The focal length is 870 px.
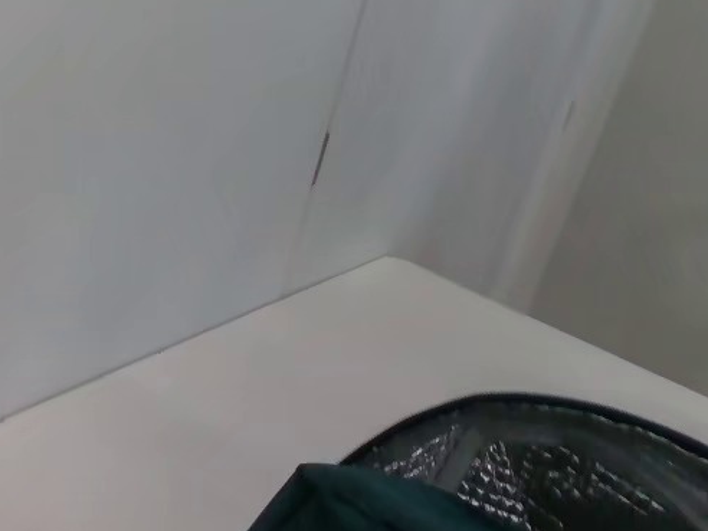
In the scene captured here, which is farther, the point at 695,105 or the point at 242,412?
the point at 695,105

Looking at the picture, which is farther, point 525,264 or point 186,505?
point 525,264

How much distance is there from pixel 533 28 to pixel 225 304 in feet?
1.586

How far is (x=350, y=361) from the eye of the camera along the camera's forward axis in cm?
68.5

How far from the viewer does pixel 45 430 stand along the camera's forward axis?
19.30 inches

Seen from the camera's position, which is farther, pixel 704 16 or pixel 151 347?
pixel 704 16

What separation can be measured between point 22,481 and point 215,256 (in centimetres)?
19.7

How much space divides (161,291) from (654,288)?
3.717 ft

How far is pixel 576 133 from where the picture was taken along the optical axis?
4.280ft

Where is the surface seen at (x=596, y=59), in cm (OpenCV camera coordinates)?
(33.1, -28.2, 121.7)

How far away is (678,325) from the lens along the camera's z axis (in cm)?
149.4

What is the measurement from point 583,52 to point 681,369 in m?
0.635

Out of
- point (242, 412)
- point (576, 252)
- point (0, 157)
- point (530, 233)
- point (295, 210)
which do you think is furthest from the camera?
point (576, 252)

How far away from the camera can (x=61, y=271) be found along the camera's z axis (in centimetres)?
45.8

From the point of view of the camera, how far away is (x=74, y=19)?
15.13 inches

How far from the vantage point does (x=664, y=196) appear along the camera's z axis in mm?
1463

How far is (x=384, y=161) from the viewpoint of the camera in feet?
2.453

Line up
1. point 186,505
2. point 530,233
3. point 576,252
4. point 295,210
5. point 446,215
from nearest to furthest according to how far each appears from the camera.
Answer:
point 186,505 → point 295,210 → point 446,215 → point 530,233 → point 576,252

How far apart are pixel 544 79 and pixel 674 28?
1.629ft

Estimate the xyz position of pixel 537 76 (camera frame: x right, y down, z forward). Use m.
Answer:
(0.209, -0.215, 1.008)

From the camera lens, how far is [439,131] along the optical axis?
0.822 meters

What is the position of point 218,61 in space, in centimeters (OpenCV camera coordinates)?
(-7.5, -11.3, 48.5)

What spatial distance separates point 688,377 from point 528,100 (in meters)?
0.717
